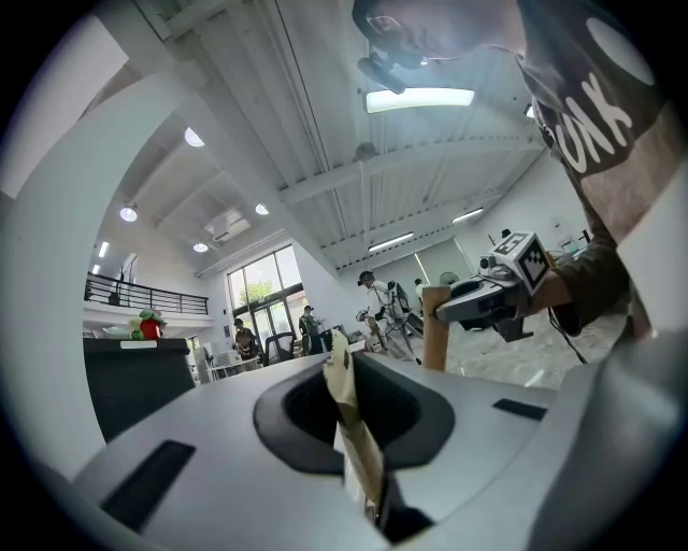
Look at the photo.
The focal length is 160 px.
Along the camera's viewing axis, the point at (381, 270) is 542.6 centimetres out.
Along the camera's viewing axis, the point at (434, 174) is 242.8 centimetres out.
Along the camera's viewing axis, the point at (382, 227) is 370.1 centimetres out.
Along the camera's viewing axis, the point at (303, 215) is 241.6 centimetres out.
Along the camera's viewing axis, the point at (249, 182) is 126.1 centimetres out.
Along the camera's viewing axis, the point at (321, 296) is 543.1 centimetres out.
